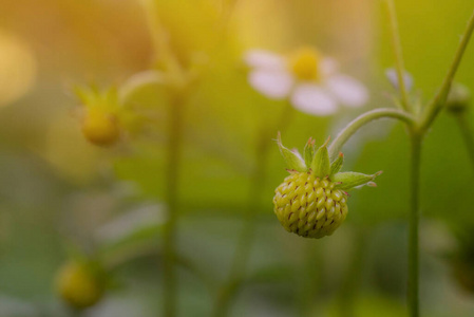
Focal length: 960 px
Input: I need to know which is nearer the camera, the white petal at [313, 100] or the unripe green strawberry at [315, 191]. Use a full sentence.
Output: Between the white petal at [313, 100] and the unripe green strawberry at [315, 191], the one that comes first in depth is the unripe green strawberry.
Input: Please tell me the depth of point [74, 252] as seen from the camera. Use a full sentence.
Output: The camera sees point [74, 252] at a depth of 16.2 centimeters.
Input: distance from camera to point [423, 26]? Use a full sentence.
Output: From the lens, point [423, 26] is about 15.4 centimeters away.
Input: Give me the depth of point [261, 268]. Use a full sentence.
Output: The depth of point [261, 268] is 20.9 centimeters.
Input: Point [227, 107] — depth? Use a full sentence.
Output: In this image, the depth of point [227, 107] is roughly 19.1 centimeters.
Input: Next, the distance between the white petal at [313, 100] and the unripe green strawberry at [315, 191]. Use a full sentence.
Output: The unripe green strawberry at [315, 191] lies at a distance from the white petal at [313, 100] of about 4.6 centimeters.
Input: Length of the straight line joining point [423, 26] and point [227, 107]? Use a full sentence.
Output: As the crow flies, point [423, 26] to point [227, 107] is 5.0 centimeters.
